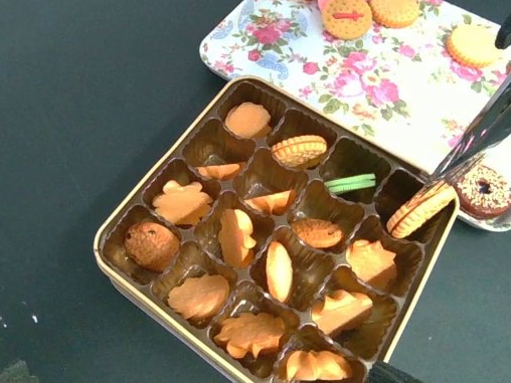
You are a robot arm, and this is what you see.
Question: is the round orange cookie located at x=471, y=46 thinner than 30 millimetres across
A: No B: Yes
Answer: A

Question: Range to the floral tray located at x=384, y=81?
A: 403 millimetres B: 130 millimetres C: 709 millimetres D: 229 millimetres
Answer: A

